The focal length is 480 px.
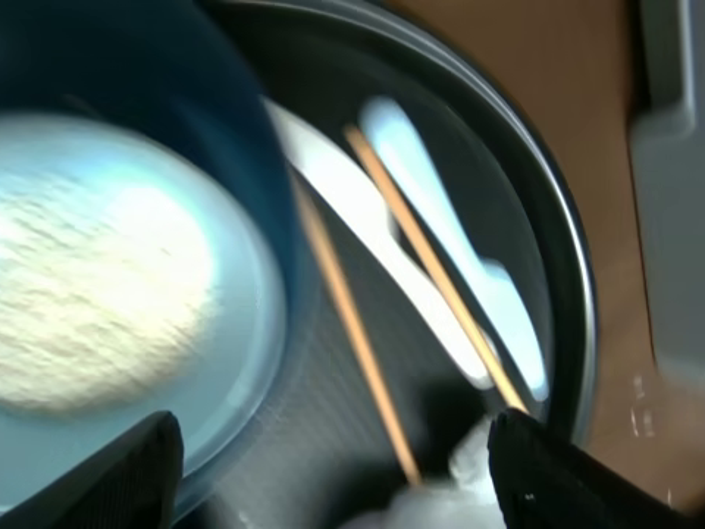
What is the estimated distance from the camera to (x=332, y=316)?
220 millimetres

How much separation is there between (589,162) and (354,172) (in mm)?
143

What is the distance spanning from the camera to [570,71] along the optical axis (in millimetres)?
250

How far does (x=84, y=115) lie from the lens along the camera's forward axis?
160mm

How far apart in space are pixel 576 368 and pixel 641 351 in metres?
0.071

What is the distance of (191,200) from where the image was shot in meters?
0.176

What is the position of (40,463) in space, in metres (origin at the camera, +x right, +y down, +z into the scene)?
(-0.108, 0.069, 0.160)

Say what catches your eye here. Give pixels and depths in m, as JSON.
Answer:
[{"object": "crumpled tissue", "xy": [453, 485], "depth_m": 0.250}, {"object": "blue bowl", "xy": [56, 279], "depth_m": 0.163}, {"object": "spoons", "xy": [435, 191], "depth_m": 0.223}]

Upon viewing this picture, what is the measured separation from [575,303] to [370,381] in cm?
11.9

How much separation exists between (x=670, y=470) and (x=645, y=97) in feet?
0.844

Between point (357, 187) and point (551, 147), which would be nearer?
point (357, 187)

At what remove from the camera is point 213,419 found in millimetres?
172

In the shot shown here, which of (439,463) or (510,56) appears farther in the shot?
(439,463)

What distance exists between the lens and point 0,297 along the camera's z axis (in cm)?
15.7

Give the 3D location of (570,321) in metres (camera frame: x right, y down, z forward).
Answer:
(0.118, 0.031, 0.263)

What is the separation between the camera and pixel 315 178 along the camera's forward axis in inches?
7.90

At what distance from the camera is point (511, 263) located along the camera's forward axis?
25.0 cm

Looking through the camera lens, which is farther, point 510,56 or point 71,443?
point 510,56
